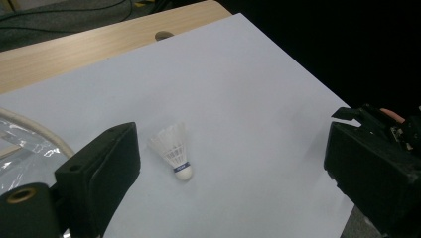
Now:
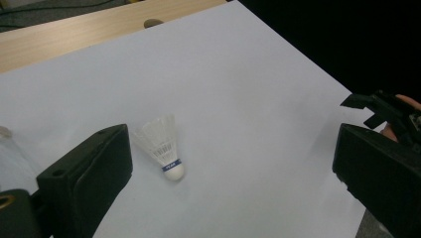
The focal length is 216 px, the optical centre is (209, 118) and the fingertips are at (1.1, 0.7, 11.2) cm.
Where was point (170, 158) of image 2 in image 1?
[180, 161]
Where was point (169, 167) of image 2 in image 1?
[179, 168]
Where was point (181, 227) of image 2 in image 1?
[189, 221]
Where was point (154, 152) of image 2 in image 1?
[166, 155]
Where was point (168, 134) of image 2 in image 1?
[179, 140]
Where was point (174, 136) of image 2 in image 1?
[184, 141]
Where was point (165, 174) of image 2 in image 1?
[176, 174]
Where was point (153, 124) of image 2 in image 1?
[167, 131]
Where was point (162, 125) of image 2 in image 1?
[174, 132]
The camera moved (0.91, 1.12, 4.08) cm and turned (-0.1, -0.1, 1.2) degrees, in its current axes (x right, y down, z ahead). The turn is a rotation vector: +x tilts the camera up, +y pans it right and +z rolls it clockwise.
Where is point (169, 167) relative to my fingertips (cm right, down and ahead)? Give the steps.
Match in image 1: (179, 168)
Lens distortion: small, but the shift is too small to rely on once the turn is undone
Depth ≈ 26.3 cm
Right of the camera = (x - centre x) * depth / focal length = (169 - 209) * 26.3 / 216 = -4.9 cm
Down from the camera = (y - centre y) * depth / focal length = (167 - 118) * 26.3 / 216 = 6.0 cm
From the fingertips = (right, down, depth) - fingertips = (-4.9, 6.0, 26.3) - (1.1, 0.7, 11.2) = (-6.0, 5.3, 15.1) cm
Would closing now pinch that exact spot? no
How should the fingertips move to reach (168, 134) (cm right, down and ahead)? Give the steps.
Match in image 1: (179, 140)
Lens distortion: small
Without the rotation = (179, 140) rotated by (0.1, 0.1, -1.2) degrees = (180, 140)
Disparity in x = 180 - 168 = 12 px
Pixels from centre = 180 - 209 = -29 px
Depth = (focal length * move right - pixels from centre * move ahead) / disparity = (216 * 0.91 - (-29) * 4.08) / 12 = (196.56 - (-118.32)) / 12 = 314.88 / 12 = 26.2 cm
Right of the camera = (x - centre x) * depth / focal length = (168 - 209) * 26.2 / 216 = -5.0 cm
Down from the camera = (y - centre y) * depth / focal length = (134 - 118) * 26.2 / 216 = 1.9 cm
From the fingertips = (right, down, depth) - fingertips = (-5.0, 1.9, 26.2) - (1.1, 0.7, 11.2) = (-6.1, 1.2, 15.0) cm
Would closing now pinch that exact spot? no
